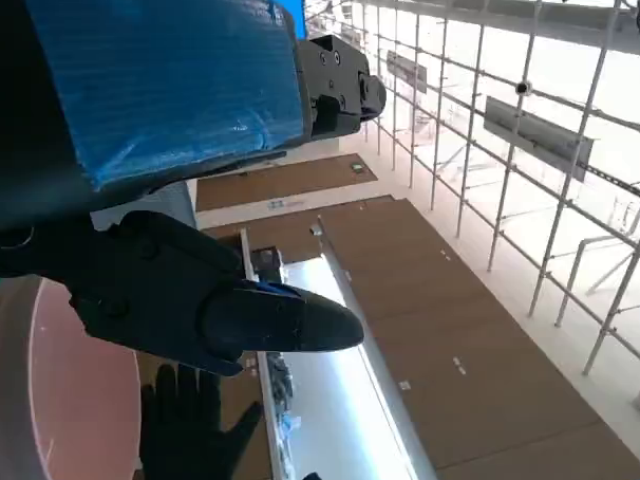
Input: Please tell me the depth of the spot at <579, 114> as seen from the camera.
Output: 2.59 metres
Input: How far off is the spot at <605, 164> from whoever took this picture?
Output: 2.49 metres
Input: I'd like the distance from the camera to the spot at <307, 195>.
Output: 4.40 metres
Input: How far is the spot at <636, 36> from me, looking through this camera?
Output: 2.14 metres
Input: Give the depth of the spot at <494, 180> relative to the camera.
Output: 3.44 metres
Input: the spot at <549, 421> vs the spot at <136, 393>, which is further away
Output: the spot at <549, 421>
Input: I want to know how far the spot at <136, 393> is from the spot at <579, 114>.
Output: 3.01 metres
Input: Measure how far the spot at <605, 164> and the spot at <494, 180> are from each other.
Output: 0.99 metres
